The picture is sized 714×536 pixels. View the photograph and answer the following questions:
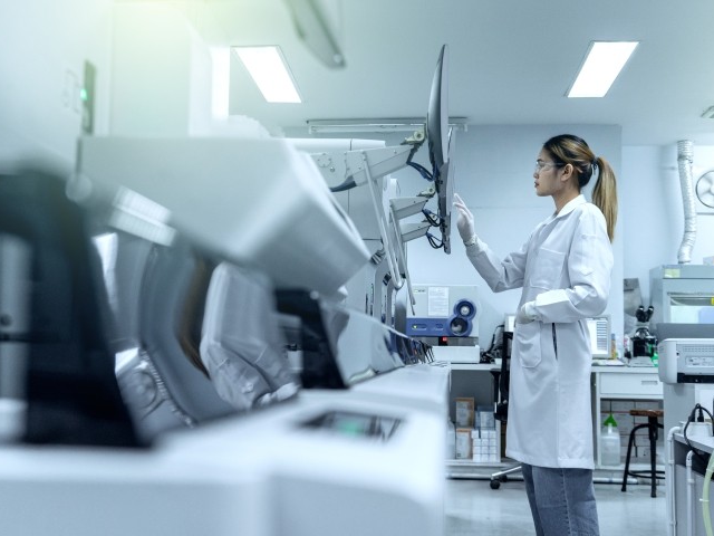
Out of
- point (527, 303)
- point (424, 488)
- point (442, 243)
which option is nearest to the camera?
point (424, 488)

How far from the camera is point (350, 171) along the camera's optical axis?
1663 mm

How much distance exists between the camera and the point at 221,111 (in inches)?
40.9

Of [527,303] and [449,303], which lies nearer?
[527,303]

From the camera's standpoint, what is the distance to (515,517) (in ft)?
11.0

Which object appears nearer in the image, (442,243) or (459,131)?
(442,243)

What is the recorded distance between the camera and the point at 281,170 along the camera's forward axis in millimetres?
717

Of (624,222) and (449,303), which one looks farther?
(624,222)

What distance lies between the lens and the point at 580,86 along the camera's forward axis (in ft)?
15.2

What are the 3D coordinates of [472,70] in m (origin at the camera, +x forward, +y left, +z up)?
(4.41, -0.72, 1.23)

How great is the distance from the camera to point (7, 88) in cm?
72

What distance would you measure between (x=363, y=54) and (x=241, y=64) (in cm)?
77

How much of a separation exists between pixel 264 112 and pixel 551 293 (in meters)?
3.82

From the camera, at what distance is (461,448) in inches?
175

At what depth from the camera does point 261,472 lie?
292mm

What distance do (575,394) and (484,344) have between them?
3469 millimetres

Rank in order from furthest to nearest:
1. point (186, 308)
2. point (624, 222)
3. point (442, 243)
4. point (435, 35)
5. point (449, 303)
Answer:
point (624, 222) > point (449, 303) > point (435, 35) > point (442, 243) > point (186, 308)

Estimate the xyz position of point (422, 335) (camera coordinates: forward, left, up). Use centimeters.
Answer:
(288, -27, -27)

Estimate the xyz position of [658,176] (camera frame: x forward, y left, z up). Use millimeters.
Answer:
(5821, -2503, 754)

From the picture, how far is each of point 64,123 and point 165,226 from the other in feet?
1.05

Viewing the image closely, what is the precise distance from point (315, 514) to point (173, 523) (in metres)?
0.06

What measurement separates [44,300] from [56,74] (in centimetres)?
55

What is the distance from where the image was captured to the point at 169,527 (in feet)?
0.94
